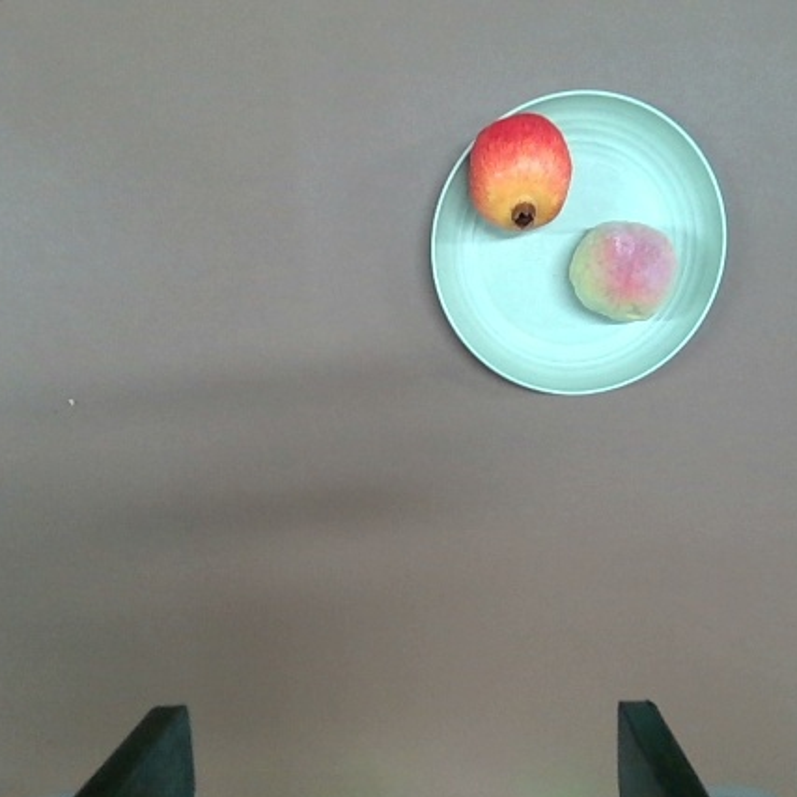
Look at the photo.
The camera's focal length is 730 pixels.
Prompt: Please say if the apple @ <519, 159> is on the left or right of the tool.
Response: right

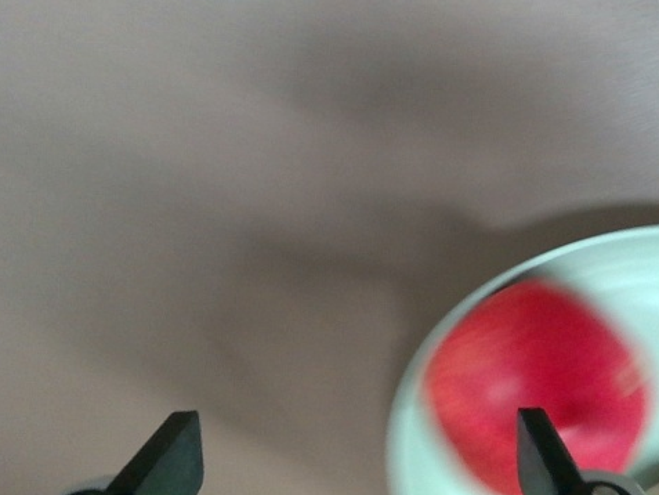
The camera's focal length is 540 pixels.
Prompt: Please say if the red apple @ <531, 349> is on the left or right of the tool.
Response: right

